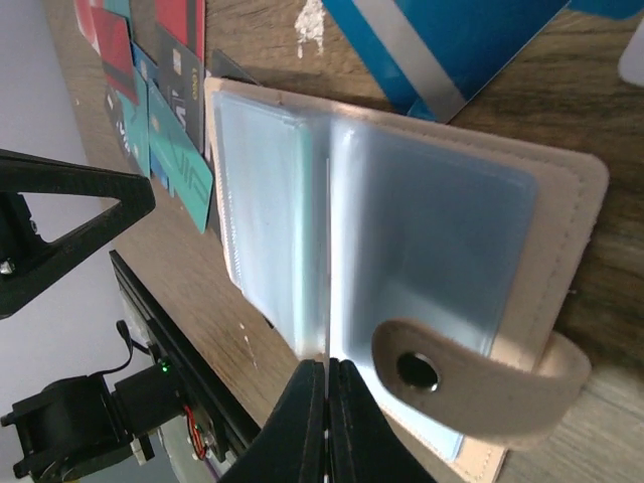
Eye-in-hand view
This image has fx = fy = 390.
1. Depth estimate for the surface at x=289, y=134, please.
4.7 in
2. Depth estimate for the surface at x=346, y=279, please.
5.1 in
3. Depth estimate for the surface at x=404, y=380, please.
3.3 in
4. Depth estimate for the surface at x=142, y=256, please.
16.8 in
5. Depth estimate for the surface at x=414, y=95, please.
3.9 in
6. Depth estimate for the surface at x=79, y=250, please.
6.7 in
